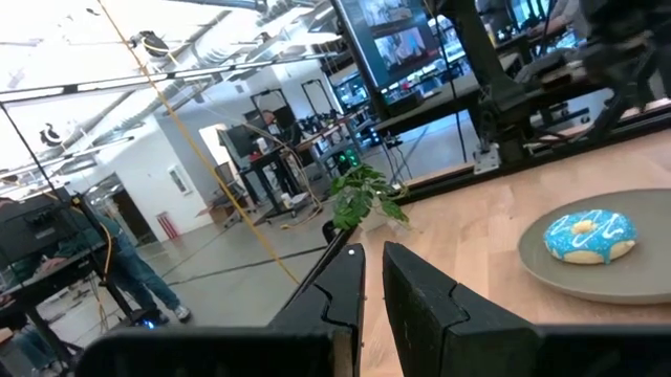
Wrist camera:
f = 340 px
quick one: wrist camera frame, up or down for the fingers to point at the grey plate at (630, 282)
down
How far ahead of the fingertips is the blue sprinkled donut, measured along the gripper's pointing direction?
22.8 cm
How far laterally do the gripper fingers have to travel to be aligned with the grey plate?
right: 26.5 cm
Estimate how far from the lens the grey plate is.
31.6 cm
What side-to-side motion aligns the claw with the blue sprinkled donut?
right: 26.2 cm
